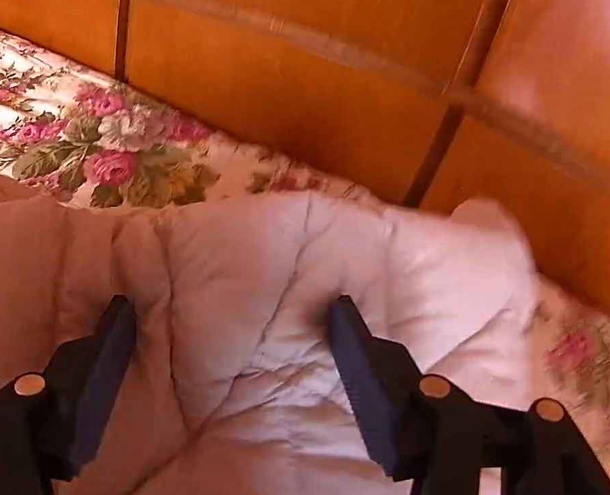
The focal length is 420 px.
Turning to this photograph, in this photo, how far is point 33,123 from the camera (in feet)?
1.20

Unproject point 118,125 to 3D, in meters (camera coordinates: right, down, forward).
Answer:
(-0.194, -0.128, 0.395)

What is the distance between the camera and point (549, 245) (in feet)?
1.35

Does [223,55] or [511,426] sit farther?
[223,55]

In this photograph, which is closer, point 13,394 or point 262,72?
point 13,394

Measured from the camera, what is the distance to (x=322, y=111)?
410 millimetres

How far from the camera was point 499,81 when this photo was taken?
0.34 metres

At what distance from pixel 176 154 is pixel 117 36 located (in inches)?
7.60

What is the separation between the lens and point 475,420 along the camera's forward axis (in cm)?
7.4

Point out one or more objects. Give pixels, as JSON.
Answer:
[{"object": "jacket", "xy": [264, 360]}]

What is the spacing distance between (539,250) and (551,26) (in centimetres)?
23.7

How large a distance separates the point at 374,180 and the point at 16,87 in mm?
441

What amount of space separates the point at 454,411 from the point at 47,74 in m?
0.55

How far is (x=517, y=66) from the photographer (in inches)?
12.74

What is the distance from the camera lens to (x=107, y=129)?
38.7cm

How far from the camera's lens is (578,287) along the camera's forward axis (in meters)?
0.43

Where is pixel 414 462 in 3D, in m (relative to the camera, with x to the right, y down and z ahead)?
(0.023, 0.041, 0.071)

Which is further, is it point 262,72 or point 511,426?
point 262,72
